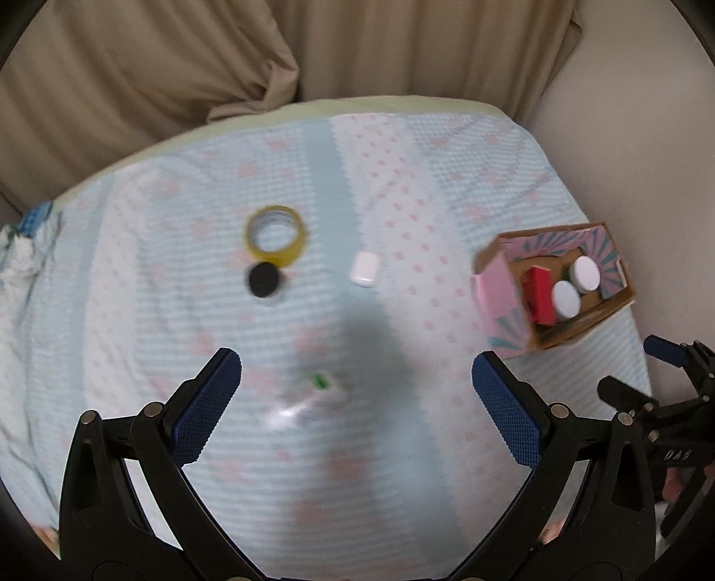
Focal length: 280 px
Is the distance from the camera to pixel (395, 260) greater than the distance to pixel (226, 476)?
Yes.

From this vantage point, how far off is pixel (437, 50)? Write numbers in words.
Fifty-nine centimetres.

Distance from camera to pixel (272, 285): does it exceed 20 centimetres?
Yes.

What's the depth to pixel (409, 472)? Write numbers in words.
Twenty-nine centimetres.

Assess if pixel (129, 189) is at a larger distance from the camera than pixel (303, 91).
No.

